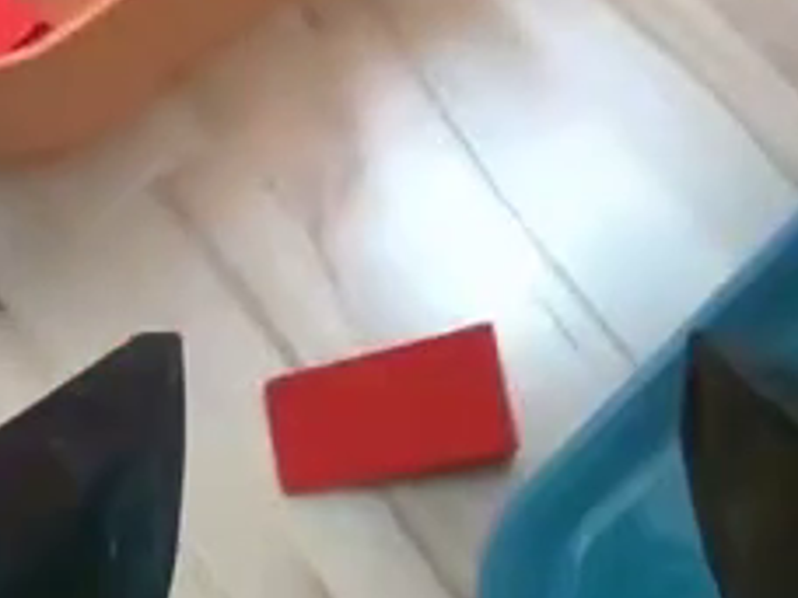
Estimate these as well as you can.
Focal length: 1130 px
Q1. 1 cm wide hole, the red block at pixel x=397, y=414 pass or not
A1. No.

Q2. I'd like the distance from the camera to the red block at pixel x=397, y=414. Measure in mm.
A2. The camera is 276 mm from the red block at pixel x=397, y=414.

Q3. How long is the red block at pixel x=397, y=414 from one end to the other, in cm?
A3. It's about 6.1 cm long.

